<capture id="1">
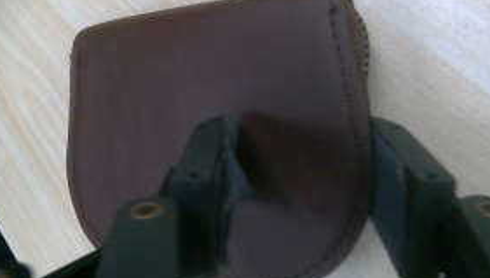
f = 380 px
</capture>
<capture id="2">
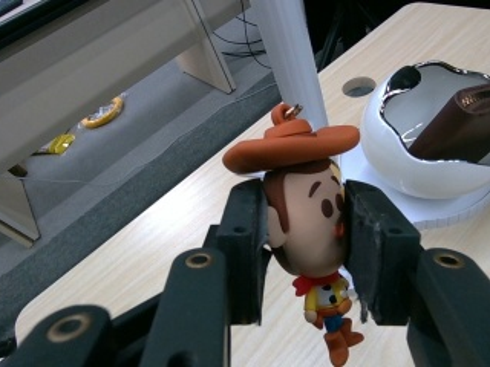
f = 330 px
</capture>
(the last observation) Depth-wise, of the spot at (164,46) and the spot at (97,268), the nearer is the spot at (97,268).
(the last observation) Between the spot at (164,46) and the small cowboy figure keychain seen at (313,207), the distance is 167 cm.
